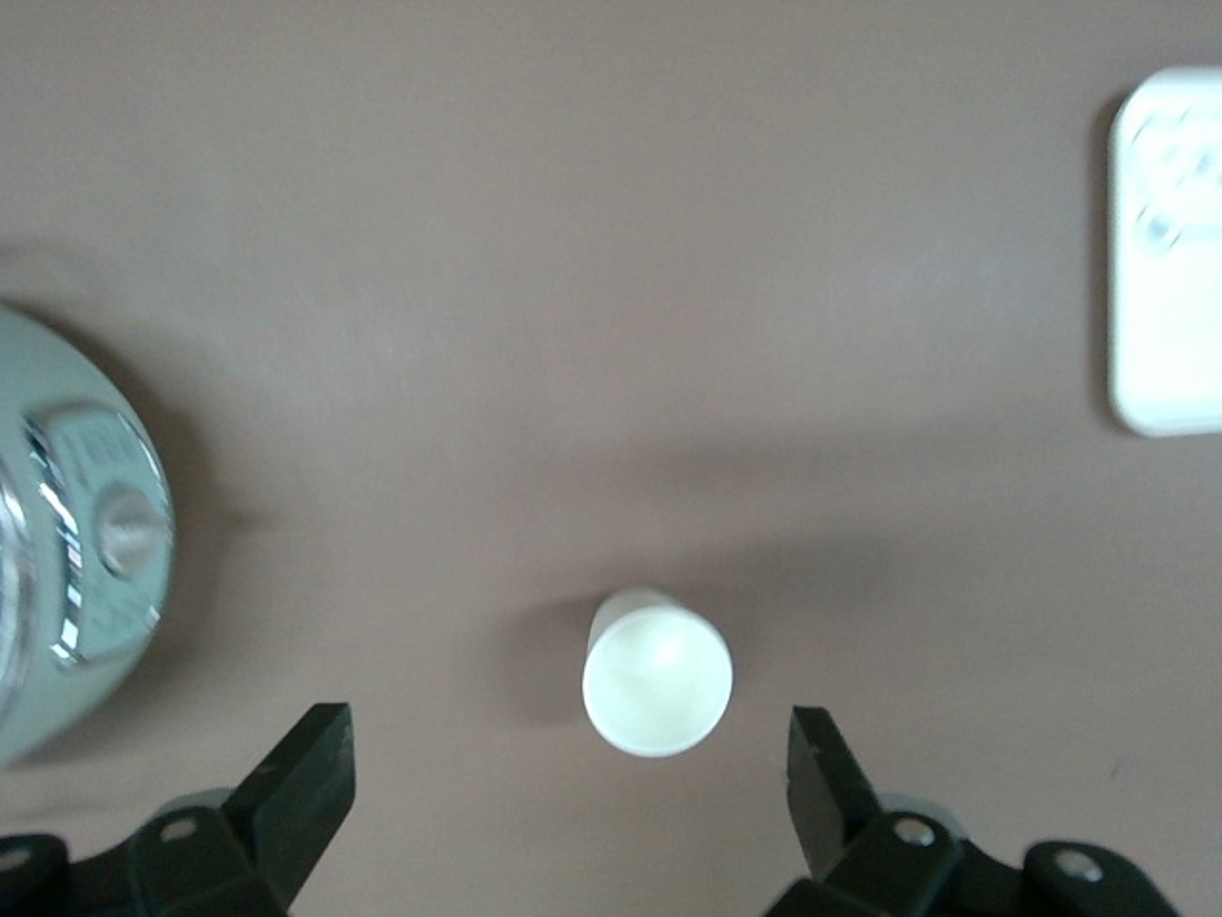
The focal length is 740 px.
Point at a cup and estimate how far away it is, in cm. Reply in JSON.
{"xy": [659, 673], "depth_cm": 37.4}
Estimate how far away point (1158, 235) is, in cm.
47.3
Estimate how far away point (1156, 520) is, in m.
0.495
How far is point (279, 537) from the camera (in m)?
0.429
